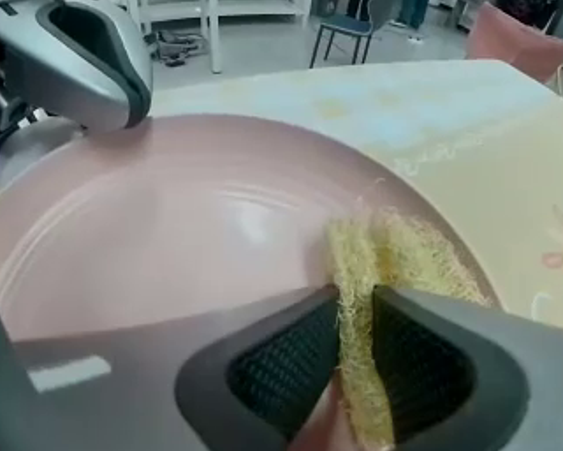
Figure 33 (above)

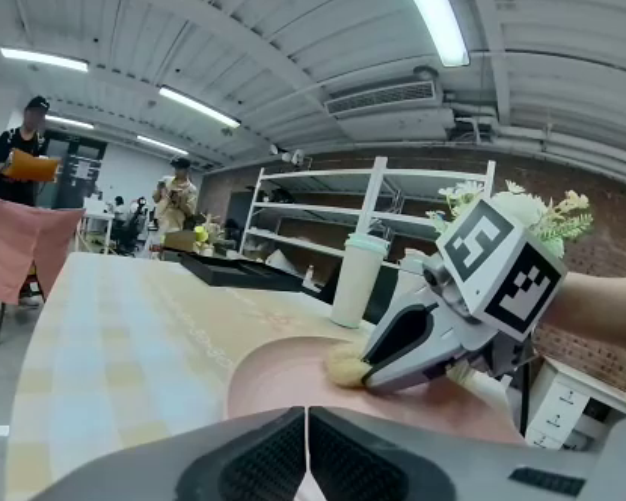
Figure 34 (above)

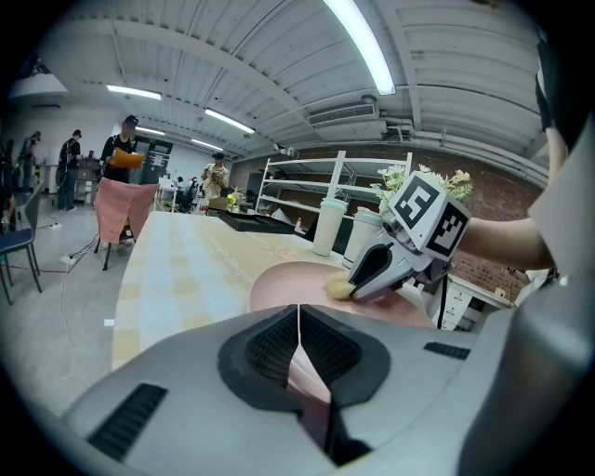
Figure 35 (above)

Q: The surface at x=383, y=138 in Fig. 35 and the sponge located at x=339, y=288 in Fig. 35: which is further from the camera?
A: surface at x=383, y=138 in Fig. 35
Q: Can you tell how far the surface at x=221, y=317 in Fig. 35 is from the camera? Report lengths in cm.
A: 12.7
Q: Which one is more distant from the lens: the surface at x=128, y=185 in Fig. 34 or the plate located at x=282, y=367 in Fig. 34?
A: surface at x=128, y=185 in Fig. 34
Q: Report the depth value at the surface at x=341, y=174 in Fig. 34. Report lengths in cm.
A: 254.4
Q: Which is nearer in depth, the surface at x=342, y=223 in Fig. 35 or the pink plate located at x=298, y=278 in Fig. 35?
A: pink plate located at x=298, y=278 in Fig. 35
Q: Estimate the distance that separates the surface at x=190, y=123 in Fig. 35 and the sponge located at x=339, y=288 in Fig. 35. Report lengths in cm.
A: 589.2
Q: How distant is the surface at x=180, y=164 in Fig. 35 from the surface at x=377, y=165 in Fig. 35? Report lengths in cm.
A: 664.4
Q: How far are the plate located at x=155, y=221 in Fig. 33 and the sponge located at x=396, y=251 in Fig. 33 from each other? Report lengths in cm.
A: 12.7
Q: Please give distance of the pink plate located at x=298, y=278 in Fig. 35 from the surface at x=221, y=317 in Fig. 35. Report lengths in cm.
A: 14.2
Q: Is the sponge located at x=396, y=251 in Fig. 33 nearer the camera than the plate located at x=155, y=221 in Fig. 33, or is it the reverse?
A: sponge
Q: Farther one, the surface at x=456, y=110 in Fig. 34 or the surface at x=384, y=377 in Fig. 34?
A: surface at x=456, y=110 in Fig. 34
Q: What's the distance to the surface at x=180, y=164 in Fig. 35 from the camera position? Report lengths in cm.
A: 429.6
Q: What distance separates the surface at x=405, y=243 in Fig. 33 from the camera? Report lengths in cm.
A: 11.7
